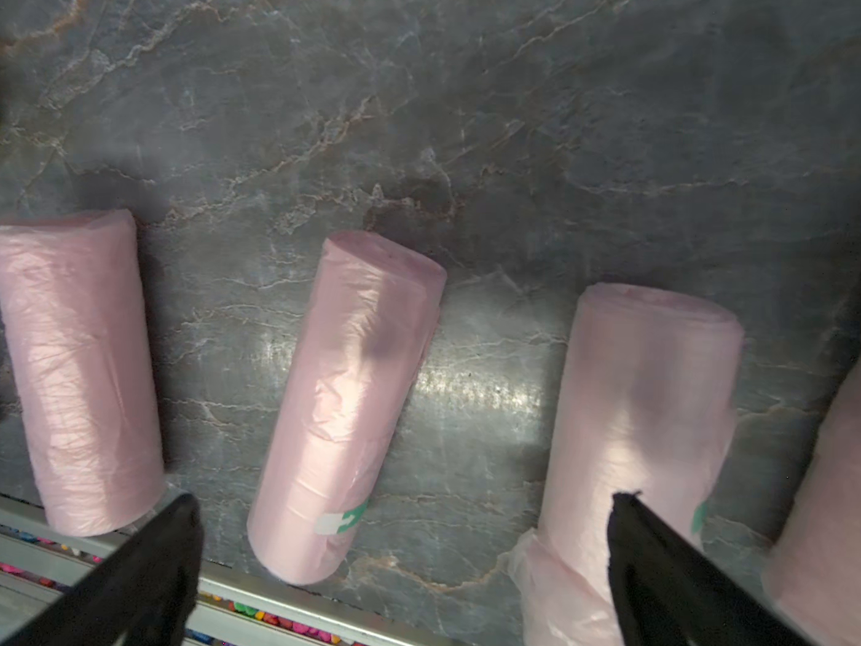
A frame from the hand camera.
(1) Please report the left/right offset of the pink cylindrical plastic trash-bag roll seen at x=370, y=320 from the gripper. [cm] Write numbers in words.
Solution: left by one centimetre
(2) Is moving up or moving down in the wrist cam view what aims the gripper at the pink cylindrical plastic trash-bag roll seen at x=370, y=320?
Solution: up
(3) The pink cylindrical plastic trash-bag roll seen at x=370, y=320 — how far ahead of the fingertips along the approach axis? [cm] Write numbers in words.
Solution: six centimetres
